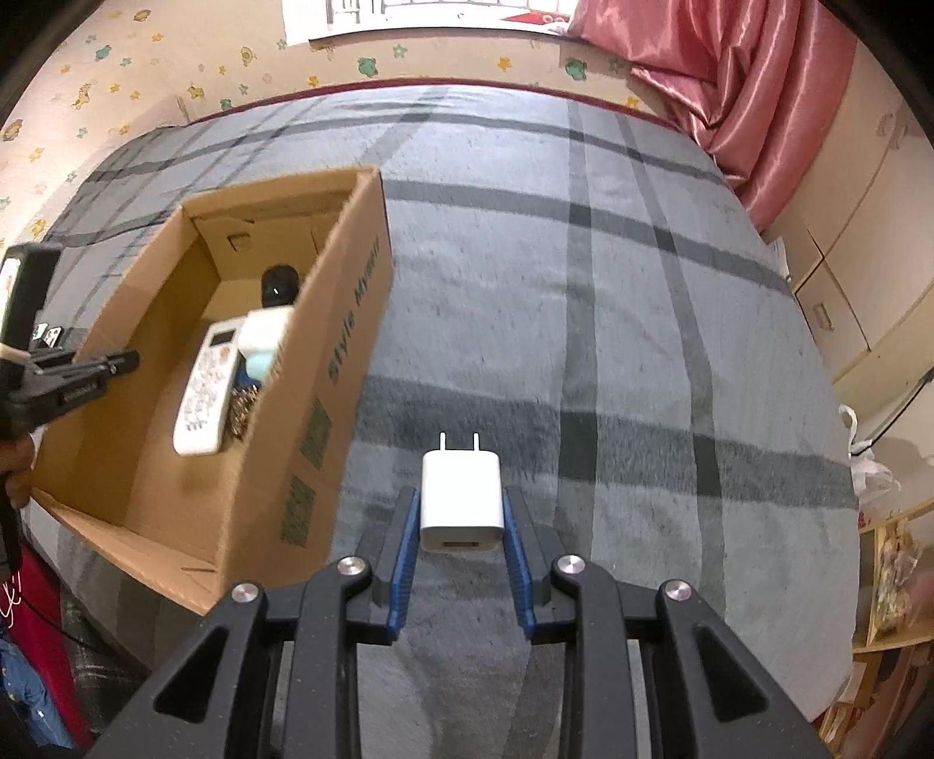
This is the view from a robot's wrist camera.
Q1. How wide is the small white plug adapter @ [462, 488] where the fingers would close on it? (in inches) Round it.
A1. The width of the small white plug adapter @ [462, 488] is 1 in.

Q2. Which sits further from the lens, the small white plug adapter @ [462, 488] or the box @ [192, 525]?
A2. From the camera's viewpoint, the farther of the box @ [192, 525] and the small white plug adapter @ [462, 488] is the box.

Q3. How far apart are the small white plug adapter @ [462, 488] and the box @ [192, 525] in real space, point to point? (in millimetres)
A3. The straight-line distance between the small white plug adapter @ [462, 488] and the box @ [192, 525] is 236 mm.

